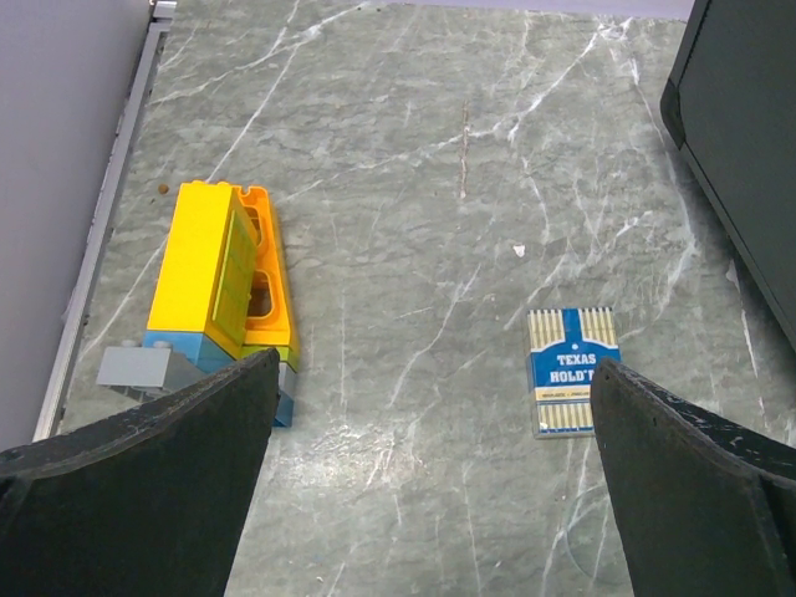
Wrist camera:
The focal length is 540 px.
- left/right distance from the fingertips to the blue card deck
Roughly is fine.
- right: 88 mm
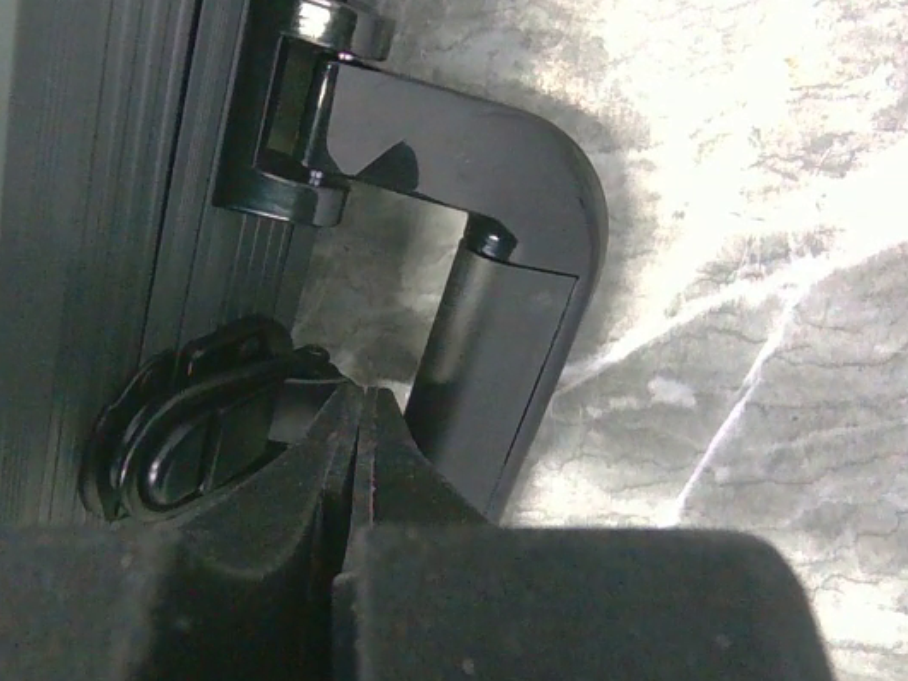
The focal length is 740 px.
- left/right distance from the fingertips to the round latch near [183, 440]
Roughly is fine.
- left: 29 mm
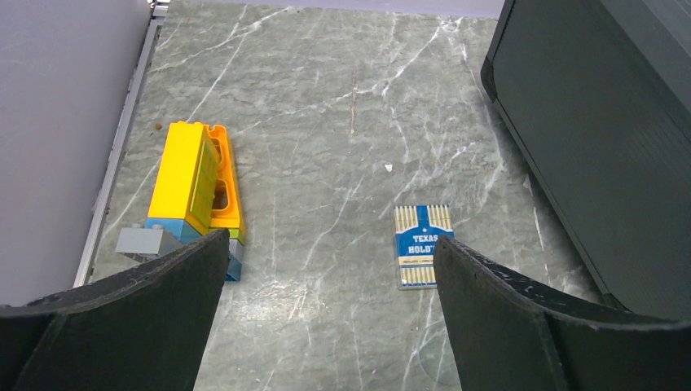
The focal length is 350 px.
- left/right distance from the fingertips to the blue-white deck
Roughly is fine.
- right: 89 mm
